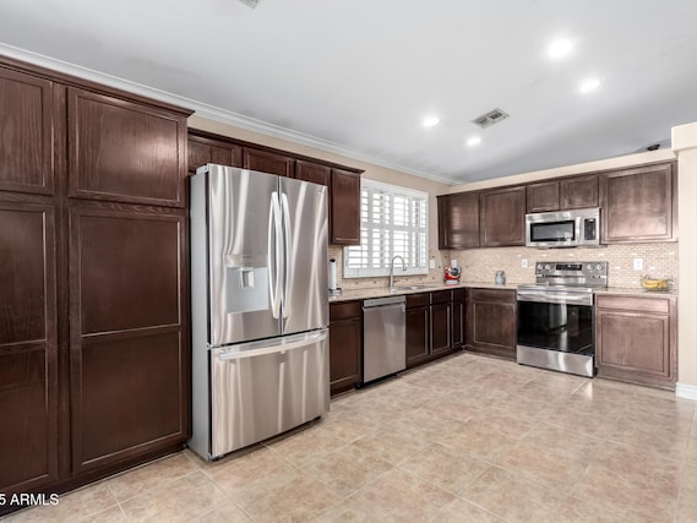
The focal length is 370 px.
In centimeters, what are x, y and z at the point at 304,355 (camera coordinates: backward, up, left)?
(-286, -73, 34)

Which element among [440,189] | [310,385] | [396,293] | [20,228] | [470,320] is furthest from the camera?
[440,189]

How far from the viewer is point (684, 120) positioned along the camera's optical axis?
14.0ft

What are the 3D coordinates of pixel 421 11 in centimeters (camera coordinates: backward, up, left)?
(-256, 176, -52)

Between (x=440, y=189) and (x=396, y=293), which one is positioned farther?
(x=440, y=189)

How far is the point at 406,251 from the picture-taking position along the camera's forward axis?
17.6 ft

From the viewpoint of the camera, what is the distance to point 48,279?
6.69ft

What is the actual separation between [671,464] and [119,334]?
3.50 meters

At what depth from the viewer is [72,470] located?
83.1 inches

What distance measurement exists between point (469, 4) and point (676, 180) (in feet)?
9.95

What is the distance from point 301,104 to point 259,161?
0.73 m

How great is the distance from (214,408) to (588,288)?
13.8ft

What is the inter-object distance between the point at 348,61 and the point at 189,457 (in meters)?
3.19

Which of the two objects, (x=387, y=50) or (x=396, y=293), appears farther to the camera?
(x=396, y=293)

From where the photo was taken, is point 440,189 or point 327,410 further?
point 440,189

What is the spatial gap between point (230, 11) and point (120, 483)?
2981 mm

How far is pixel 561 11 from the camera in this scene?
8.61ft

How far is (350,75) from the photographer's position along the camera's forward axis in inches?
126

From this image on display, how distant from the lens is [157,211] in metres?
2.42

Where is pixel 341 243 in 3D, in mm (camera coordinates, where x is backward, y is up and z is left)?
(-4030, 202, 73)

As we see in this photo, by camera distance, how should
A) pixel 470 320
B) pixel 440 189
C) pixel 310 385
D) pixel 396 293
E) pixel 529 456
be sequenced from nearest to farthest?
pixel 529 456
pixel 310 385
pixel 396 293
pixel 470 320
pixel 440 189

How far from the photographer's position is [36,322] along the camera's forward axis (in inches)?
78.9

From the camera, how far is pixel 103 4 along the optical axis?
222cm
